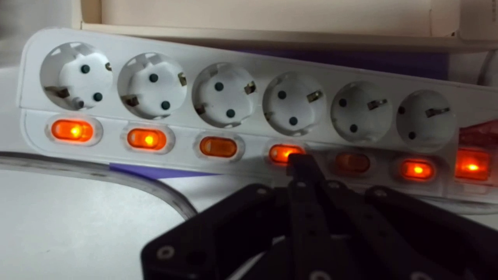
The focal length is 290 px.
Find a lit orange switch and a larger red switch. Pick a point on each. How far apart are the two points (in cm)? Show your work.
Lit orange switch: at (281, 153), depth ≈ 17.4 cm
Larger red switch: at (471, 165), depth ≈ 18.6 cm
Difference in the image plane ≈ 12.6 cm
Depth difference = 18.6 − 17.4 = 1.2 cm
Straight-line distance = √(difference in the image plane² + depth difference²) = √(12.6² + 1.2²) = 12.7 cm
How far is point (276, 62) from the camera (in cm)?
17.1
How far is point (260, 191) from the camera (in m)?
0.120
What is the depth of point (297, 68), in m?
0.172
